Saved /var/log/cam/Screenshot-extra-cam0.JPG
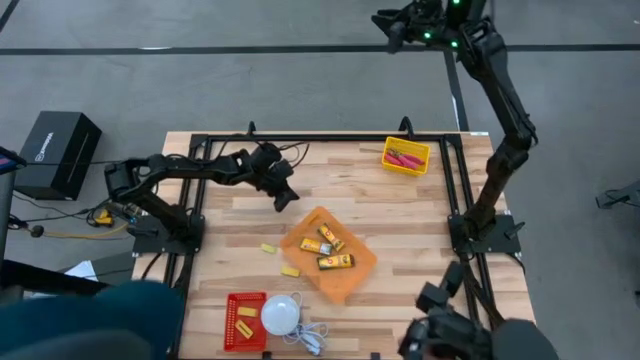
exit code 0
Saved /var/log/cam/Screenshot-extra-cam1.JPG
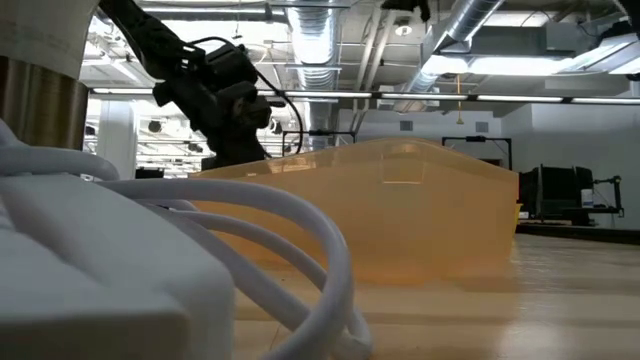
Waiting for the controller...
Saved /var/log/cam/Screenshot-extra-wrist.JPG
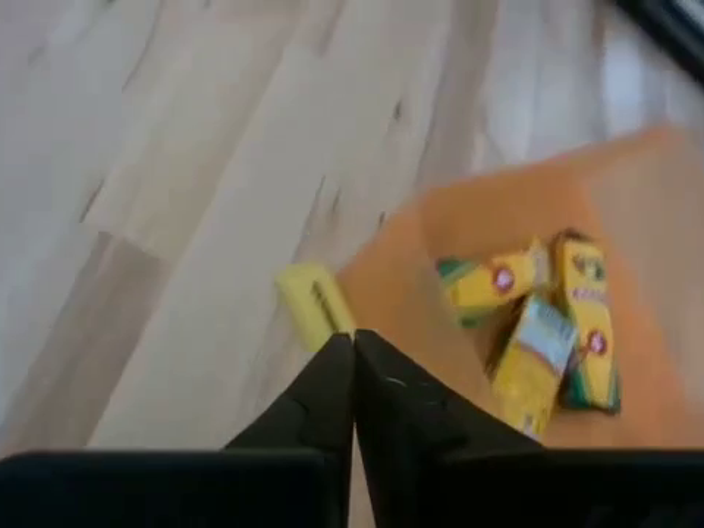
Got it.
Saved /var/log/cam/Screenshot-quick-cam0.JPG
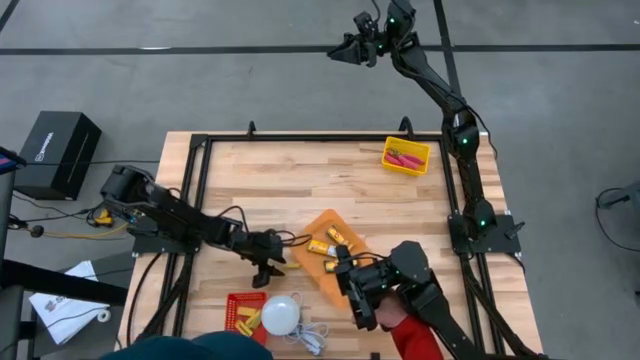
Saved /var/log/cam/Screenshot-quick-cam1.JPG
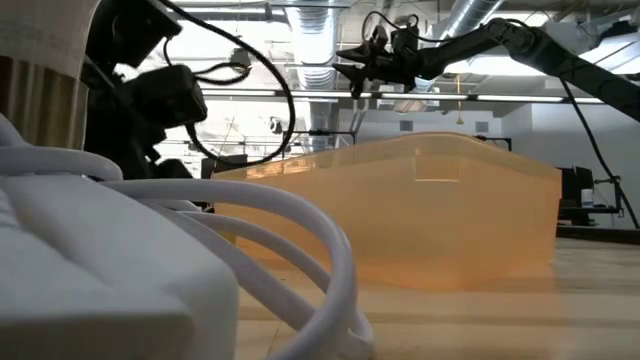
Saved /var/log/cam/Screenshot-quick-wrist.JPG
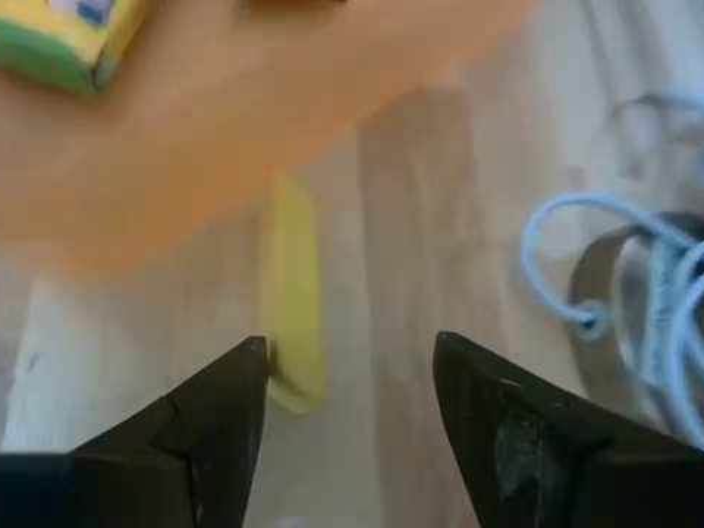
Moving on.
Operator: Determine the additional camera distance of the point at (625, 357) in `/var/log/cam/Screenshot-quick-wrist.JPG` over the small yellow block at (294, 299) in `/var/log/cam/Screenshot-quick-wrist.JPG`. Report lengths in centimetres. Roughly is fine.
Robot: 2 centimetres
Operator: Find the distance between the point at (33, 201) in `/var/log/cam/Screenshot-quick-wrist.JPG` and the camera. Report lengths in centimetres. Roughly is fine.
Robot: 11 centimetres
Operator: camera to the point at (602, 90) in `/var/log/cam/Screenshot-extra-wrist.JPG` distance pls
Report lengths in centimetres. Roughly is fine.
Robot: 44 centimetres
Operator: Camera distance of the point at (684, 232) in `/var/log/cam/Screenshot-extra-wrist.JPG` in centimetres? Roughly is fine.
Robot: 43 centimetres
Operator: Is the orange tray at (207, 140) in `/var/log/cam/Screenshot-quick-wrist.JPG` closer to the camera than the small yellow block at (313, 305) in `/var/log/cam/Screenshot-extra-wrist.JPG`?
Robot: yes
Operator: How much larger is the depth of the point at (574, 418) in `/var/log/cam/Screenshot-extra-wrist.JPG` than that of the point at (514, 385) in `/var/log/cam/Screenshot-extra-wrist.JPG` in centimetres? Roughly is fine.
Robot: 4 centimetres
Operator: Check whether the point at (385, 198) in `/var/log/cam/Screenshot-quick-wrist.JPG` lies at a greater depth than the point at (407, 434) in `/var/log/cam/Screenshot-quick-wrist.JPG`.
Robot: yes
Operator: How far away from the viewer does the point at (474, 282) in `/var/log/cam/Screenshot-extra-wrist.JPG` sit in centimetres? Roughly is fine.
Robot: 23 centimetres
